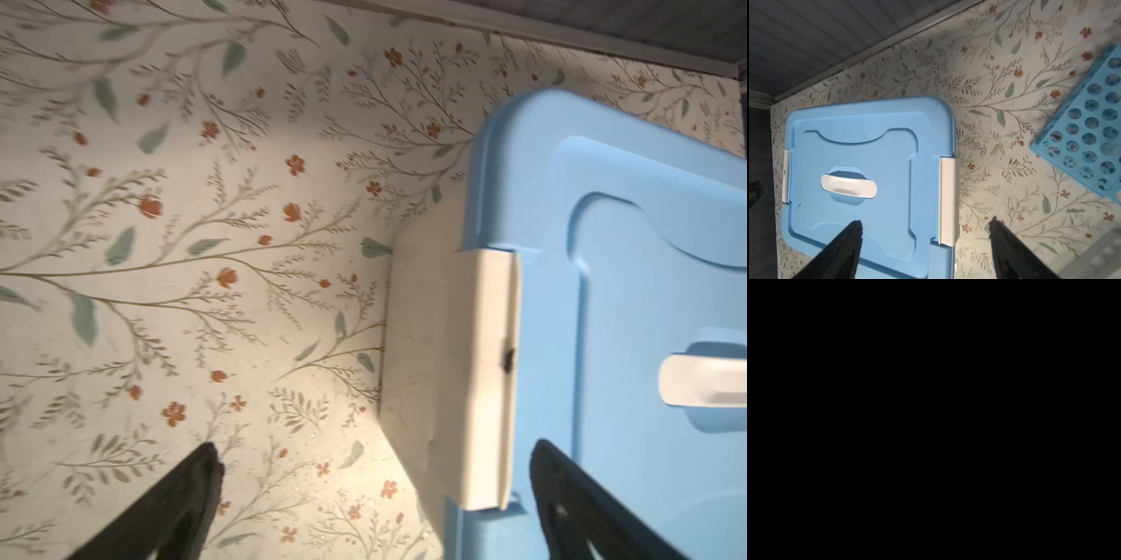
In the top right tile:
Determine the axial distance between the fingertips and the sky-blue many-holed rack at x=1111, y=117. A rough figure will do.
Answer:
6 in.
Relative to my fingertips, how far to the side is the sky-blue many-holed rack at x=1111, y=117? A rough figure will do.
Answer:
10 in right.
